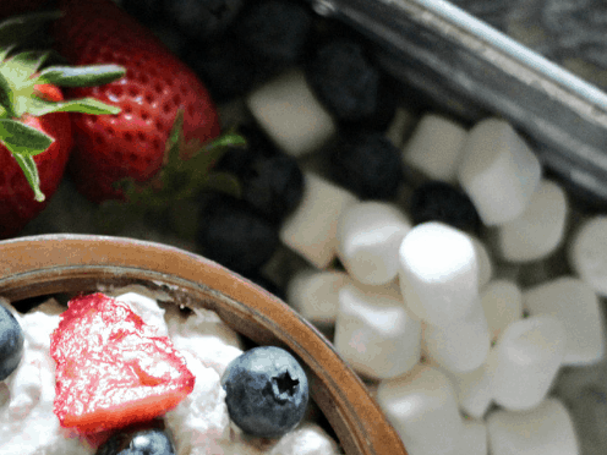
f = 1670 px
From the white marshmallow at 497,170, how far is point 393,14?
Approximately 39mm.
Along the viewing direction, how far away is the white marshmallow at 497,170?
Its depth is about 337mm.
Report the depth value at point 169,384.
Roughly 286mm from the viewpoint.
